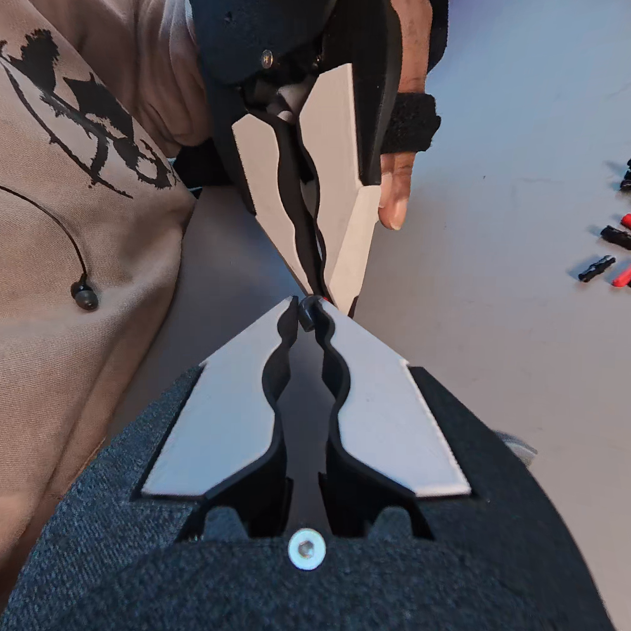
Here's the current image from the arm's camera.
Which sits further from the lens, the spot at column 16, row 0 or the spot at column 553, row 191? The spot at column 16, row 0.
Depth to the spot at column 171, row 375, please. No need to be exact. 23cm.
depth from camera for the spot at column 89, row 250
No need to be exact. 23cm.
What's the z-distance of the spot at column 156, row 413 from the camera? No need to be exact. 8cm.
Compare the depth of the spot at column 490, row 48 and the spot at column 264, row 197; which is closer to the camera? The spot at column 264, row 197.
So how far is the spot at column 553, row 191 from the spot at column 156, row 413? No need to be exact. 22cm.
